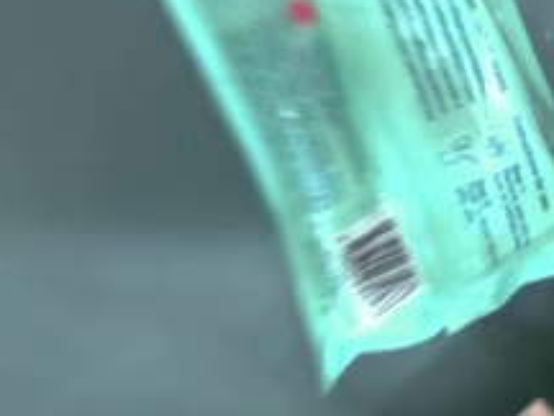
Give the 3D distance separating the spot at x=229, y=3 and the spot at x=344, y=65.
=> 2.5 cm
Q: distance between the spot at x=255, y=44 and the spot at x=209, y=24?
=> 1.0 cm
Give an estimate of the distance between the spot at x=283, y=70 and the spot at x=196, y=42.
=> 1.8 cm
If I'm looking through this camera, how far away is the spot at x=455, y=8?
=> 15.4 cm
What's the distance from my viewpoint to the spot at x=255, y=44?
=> 15.7 cm
